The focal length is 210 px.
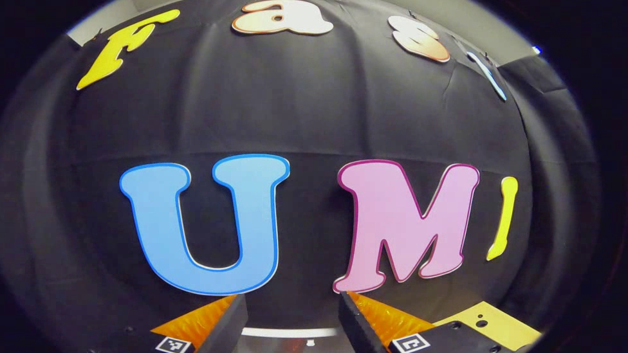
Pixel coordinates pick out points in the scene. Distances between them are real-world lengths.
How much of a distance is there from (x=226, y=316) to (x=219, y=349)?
0.101ft

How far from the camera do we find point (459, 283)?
1.335 feet

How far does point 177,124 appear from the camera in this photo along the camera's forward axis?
11.85 inches

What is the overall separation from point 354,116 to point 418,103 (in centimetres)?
16.8

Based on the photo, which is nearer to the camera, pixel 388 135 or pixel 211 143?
pixel 211 143

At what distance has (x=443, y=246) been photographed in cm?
38.1

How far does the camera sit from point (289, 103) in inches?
13.36

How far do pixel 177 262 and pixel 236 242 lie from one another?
13.5 centimetres

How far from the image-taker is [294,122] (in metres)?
0.340

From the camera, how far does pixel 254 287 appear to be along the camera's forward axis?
0.323 meters

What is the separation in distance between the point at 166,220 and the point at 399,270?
18.86 inches

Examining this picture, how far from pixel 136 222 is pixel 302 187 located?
0.338m

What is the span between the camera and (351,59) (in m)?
0.365

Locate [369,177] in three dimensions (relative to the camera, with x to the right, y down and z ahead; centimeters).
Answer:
(9.7, 0.1, 35.3)

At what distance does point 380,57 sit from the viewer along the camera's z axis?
37.9 centimetres

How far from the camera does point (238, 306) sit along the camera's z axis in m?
0.105

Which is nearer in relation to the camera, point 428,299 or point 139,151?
point 139,151

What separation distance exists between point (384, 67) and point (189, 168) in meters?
0.455

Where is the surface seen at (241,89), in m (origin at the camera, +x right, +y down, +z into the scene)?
(-0.124, -0.183, 0.326)

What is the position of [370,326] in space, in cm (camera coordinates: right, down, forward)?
(3.2, 8.4, 7.5)

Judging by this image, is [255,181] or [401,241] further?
[401,241]
